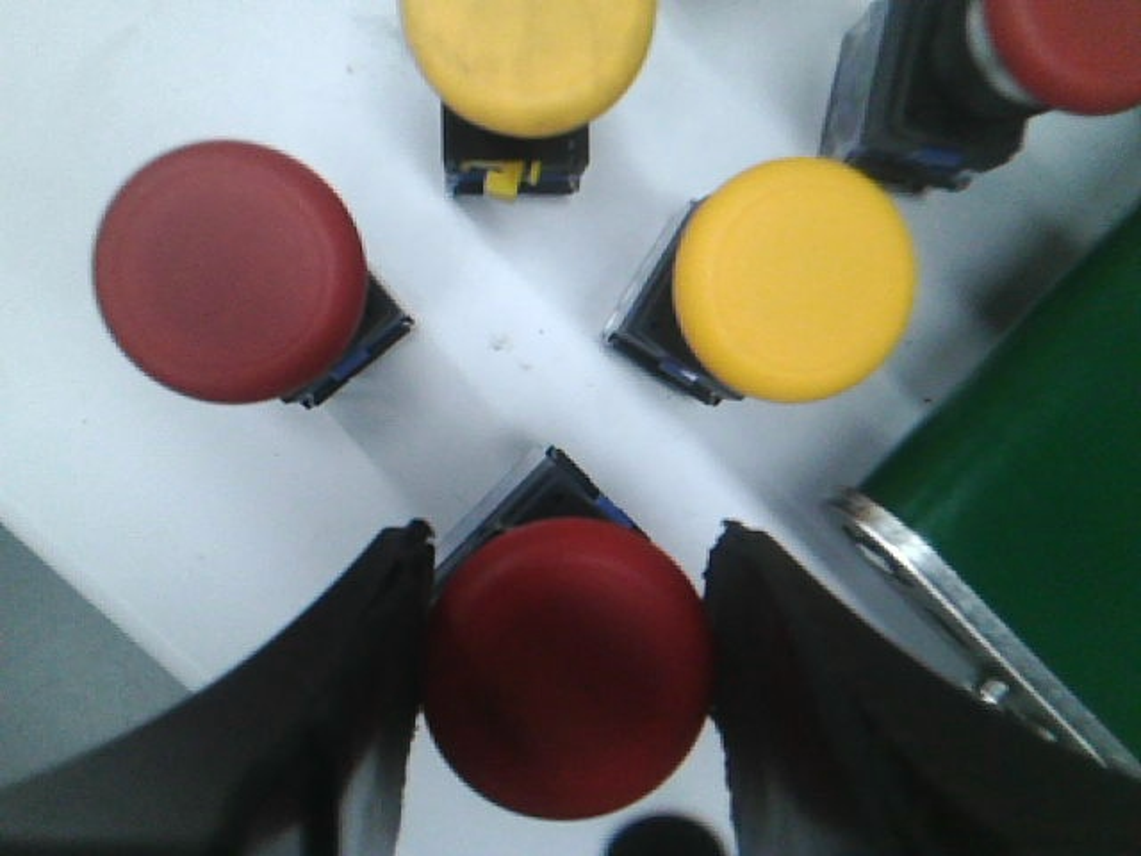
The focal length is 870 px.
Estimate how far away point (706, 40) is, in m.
0.208
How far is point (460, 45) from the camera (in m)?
0.128
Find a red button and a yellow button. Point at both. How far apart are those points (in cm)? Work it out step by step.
Red button: pixel (232, 275), depth ≈ 12.7 cm
Yellow button: pixel (794, 266), depth ≈ 13.6 cm
Difference across the image ≈ 8.3 cm
Depth difference = 13.6 − 12.7 = 0.9 cm
Total distance = √(difference across the image² + depth difference²) = √(8.3² + 0.9²) = 8.3 cm
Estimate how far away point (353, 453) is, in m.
0.204
